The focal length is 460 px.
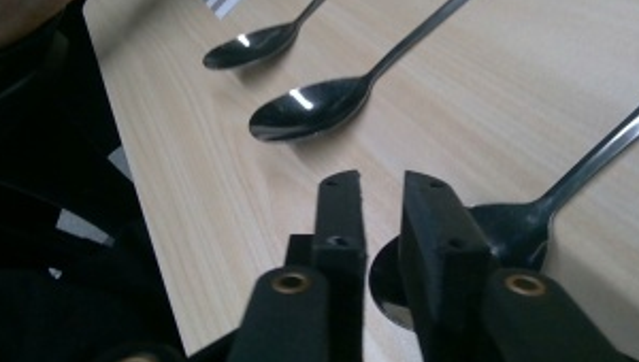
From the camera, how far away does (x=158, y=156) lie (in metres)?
0.269

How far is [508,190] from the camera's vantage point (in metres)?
0.136

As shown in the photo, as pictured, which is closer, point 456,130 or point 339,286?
point 339,286

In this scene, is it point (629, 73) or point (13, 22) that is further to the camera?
point (13, 22)

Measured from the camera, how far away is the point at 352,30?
8.45 inches

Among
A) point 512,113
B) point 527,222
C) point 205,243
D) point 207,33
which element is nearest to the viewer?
point 527,222

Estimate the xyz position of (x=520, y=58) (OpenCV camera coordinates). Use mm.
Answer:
(68, -42, 154)

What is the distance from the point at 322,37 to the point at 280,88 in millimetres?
33

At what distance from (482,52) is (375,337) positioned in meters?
0.106

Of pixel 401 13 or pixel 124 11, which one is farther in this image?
pixel 124 11

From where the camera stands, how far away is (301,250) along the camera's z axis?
0.089 metres

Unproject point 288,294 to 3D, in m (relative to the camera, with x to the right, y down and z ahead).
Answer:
(-0.004, 0.017, 0.068)

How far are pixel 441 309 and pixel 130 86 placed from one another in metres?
0.323

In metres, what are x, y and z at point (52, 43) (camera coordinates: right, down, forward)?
(-0.234, -0.120, 0.408)

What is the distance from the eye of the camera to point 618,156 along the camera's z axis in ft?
0.400

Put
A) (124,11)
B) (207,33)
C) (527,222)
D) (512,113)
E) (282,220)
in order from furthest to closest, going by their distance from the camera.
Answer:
(124,11)
(207,33)
(282,220)
(512,113)
(527,222)

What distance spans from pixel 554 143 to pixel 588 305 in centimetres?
4.7

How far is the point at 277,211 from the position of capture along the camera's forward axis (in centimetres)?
19.0

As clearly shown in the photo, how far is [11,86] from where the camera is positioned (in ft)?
1.258

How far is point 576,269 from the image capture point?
0.116 m

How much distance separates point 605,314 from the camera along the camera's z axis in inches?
4.26
